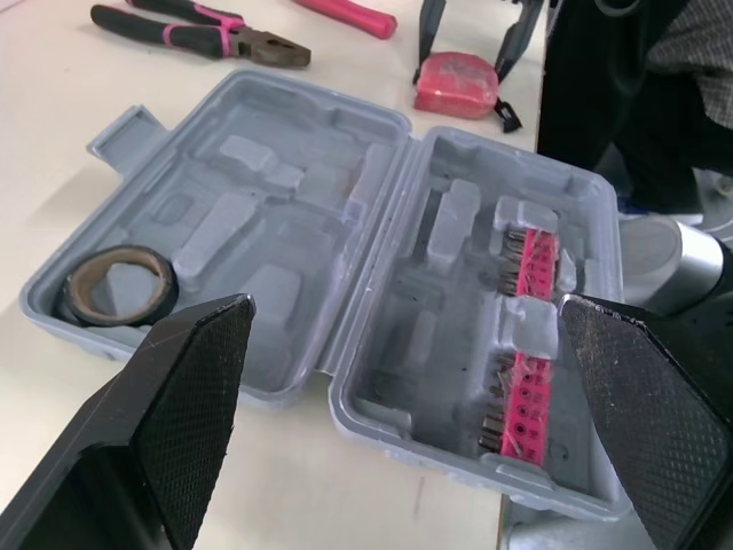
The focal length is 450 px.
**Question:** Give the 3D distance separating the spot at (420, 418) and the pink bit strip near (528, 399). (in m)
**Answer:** Around 0.045 m

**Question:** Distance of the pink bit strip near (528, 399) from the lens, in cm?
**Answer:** Around 18.4 cm

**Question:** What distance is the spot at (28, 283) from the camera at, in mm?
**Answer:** Around 176 mm

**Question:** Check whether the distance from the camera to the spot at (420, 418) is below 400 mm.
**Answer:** Yes

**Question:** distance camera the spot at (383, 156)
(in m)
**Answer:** Around 0.264 m

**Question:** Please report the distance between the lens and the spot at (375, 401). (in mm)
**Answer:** Around 181 mm

